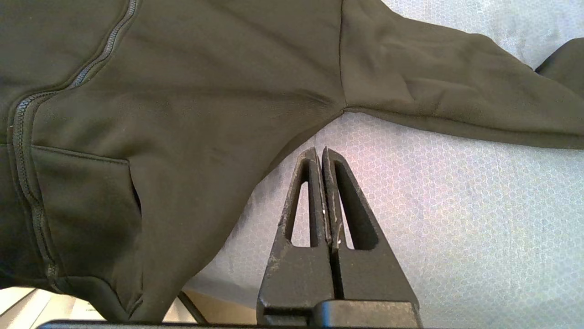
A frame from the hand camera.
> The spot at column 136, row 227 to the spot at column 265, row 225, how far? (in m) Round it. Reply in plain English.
My estimate is 0.13 m.
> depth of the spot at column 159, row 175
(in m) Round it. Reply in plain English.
Depth: 0.29 m.
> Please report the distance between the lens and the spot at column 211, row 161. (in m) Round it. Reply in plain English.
The camera is 0.30 m from the spot at column 211, row 161.
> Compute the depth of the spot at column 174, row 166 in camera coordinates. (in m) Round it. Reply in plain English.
Roughly 0.29 m.
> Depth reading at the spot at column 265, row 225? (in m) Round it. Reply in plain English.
Estimated at 0.31 m.
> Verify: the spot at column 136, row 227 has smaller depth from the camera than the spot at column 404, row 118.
yes
